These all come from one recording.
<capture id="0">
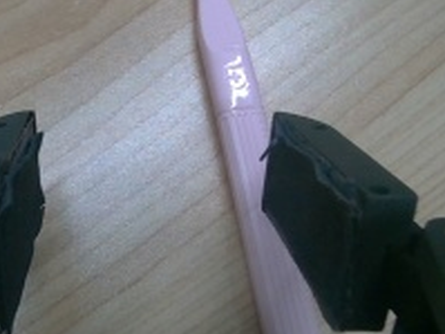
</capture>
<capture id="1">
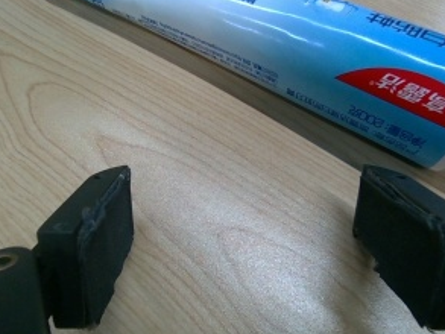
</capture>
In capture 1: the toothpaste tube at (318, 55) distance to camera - 10.7 centimeters
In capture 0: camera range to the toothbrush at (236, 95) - 13.7 centimeters
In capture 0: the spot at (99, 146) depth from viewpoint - 12.8 centimeters
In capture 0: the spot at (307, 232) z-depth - 9.3 centimeters
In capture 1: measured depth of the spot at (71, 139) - 12.4 centimeters
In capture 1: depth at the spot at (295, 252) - 10.3 centimeters
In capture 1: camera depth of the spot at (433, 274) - 6.3 centimeters
